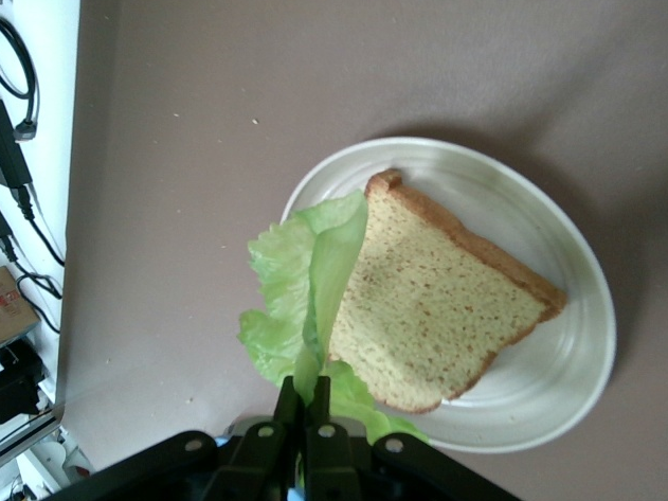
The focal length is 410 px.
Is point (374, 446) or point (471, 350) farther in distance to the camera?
point (471, 350)

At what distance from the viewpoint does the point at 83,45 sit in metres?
0.357

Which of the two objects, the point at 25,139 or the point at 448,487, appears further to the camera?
the point at 25,139

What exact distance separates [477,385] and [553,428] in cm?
4.5

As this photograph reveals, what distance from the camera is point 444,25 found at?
192 millimetres

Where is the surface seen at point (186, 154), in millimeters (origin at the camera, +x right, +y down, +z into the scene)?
(-121, -79, 336)

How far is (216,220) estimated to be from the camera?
34.9cm

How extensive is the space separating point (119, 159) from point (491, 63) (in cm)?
35.1

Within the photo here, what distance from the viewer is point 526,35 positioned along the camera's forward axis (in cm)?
17.5

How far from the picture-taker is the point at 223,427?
0.508 meters

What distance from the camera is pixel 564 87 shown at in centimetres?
17.5

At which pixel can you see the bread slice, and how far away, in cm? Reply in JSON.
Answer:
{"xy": [450, 304], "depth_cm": 21.7}

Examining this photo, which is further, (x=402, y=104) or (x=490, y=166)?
(x=402, y=104)

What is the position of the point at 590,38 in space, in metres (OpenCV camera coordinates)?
(0.104, -0.086, 0.164)

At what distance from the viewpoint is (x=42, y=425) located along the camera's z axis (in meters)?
1.044

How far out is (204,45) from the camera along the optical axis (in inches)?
10.99

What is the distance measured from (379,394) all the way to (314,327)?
14.1 cm

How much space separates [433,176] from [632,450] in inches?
7.32
